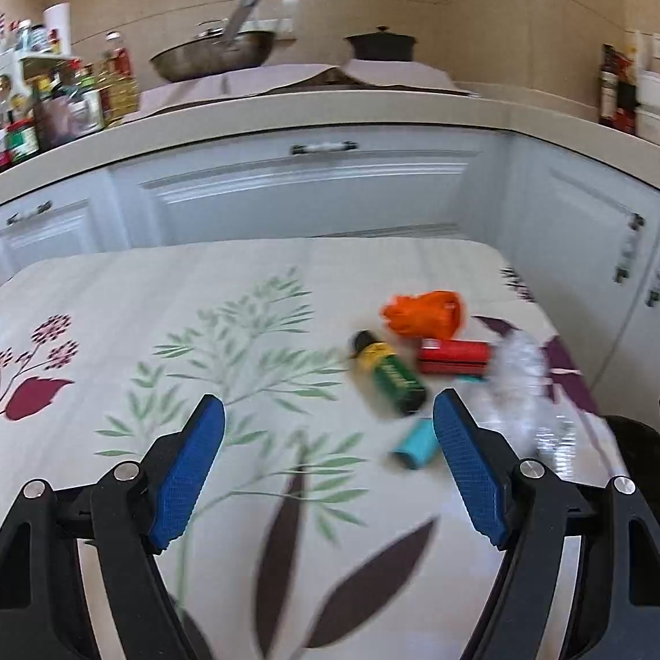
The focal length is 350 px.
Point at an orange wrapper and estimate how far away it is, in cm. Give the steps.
Pixel: (433, 314)
Edges: (381, 315), (462, 315)
Size in pixels = 462 − 381 = 81 px
Actual size ≈ 6.1 cm
Distance = focal length × actual size ÷ size in pixels = 350 × 6.1 ÷ 81 = 26.4 cm
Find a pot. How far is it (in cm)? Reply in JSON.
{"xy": [372, 47], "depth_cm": 69.9}
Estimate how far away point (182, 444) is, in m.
0.087
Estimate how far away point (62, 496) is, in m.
0.063
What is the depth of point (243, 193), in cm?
60.2
